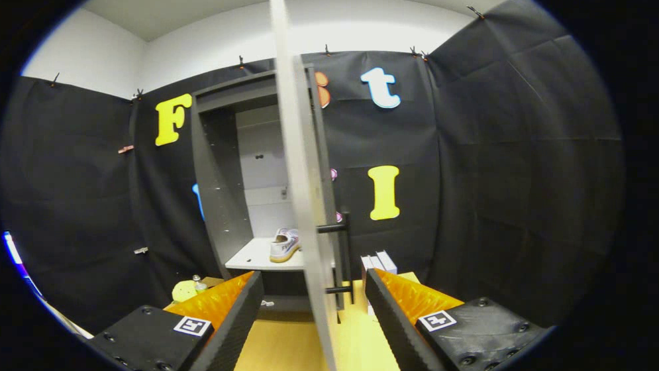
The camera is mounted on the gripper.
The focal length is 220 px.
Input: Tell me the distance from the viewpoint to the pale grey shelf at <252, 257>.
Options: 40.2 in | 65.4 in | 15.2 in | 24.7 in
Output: 24.7 in
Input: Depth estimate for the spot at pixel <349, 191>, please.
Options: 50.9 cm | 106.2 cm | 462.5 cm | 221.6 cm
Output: 106.2 cm
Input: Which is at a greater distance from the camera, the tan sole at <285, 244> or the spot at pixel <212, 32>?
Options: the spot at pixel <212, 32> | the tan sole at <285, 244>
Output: the spot at pixel <212, 32>
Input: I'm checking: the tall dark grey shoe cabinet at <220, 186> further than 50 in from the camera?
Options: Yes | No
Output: No
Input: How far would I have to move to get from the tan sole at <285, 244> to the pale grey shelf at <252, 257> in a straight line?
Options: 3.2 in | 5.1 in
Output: 5.1 in
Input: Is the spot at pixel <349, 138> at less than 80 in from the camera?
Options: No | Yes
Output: Yes
